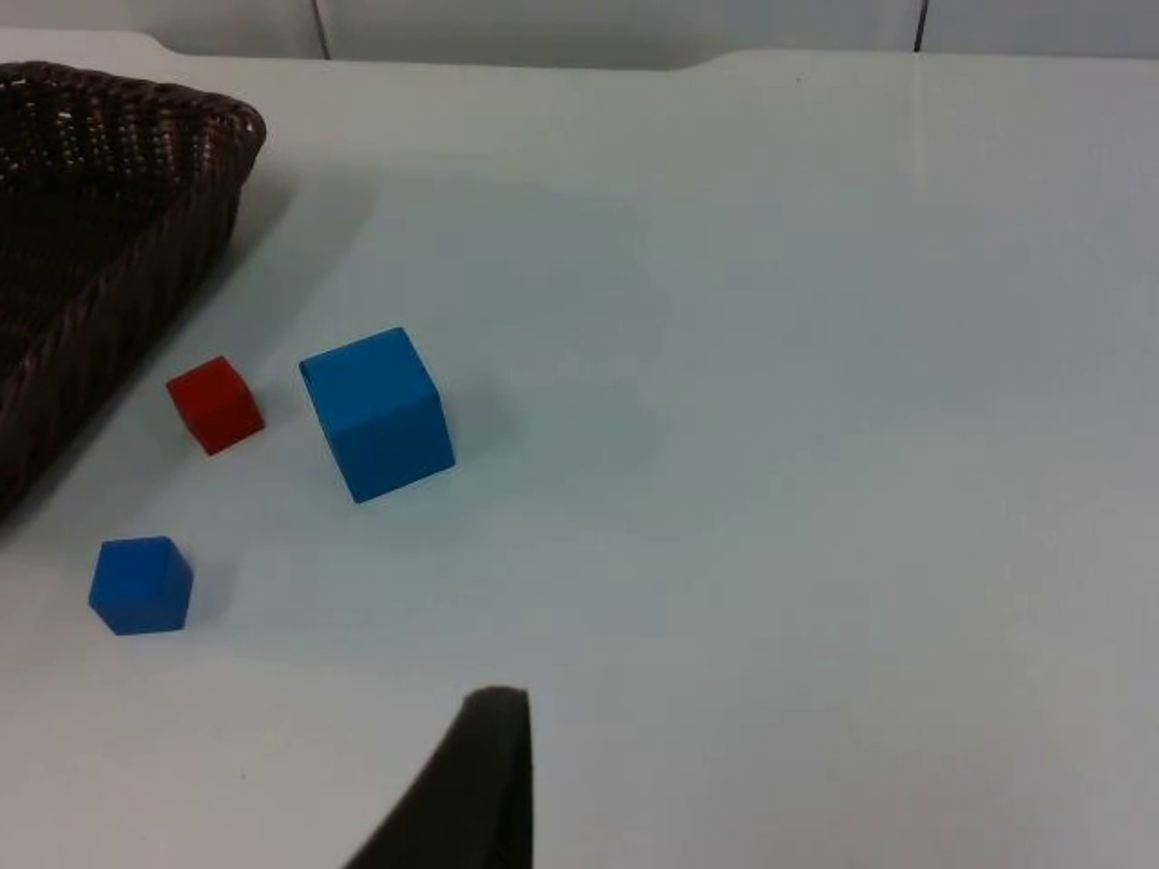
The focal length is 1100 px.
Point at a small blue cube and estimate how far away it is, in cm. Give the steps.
Pixel: (143, 583)
Edges: (91, 585), (192, 585)
Size in pixels = 192 - 91 = 101 px
True size: about 4.0 cm
Depth = focal length * true size / size in pixels = 1100 * 4.0 / 101 = 43.6 cm
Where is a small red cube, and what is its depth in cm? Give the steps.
Pixel: (214, 402)
Edges: (197, 368), (235, 444)
Size in pixels = sqrt((235 - 197)^2 + (444 - 368)^2) = 85 px
True size: about 3.9 cm
Depth = focal length * true size / size in pixels = 1100 * 3.9 / 85 = 50.5 cm
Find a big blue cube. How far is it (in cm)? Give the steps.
Pixel: (377, 413)
Edges: (353, 342), (408, 484)
Size in pixels = sqrt((408 - 353)^2 + (484 - 342)^2) = 152 px
True size: about 6.8 cm
Depth = focal length * true size / size in pixels = 1100 * 6.8 / 152 = 49.2 cm
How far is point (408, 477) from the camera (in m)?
0.499
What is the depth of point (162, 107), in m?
0.598
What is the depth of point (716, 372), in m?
0.537
